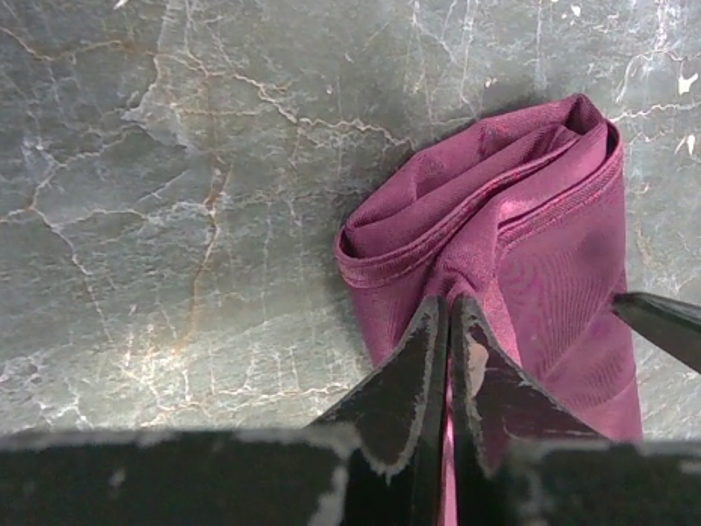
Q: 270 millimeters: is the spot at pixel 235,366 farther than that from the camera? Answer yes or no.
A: No.
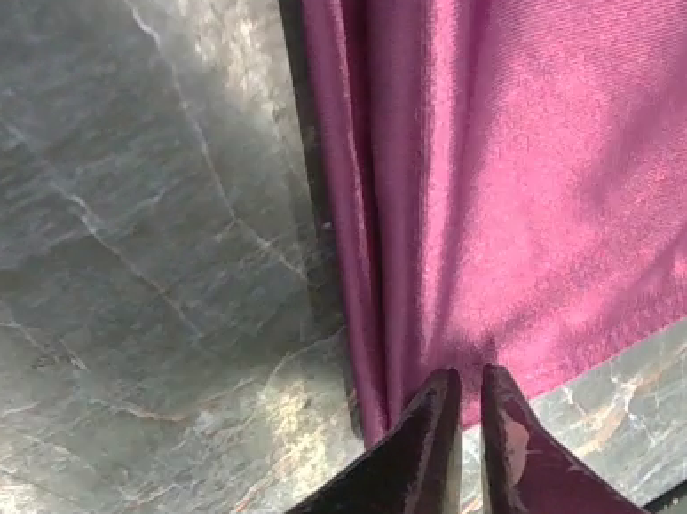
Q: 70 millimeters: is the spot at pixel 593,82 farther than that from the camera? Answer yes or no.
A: Yes.
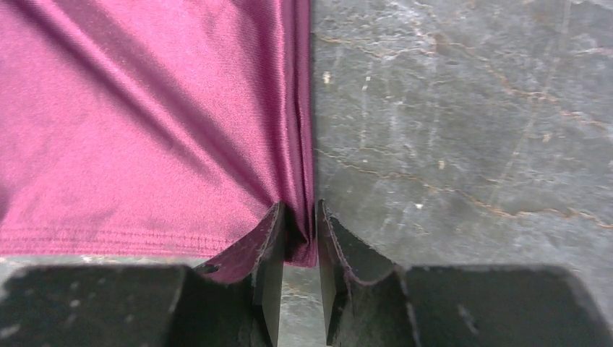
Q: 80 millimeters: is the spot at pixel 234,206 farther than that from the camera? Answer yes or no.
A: Yes.
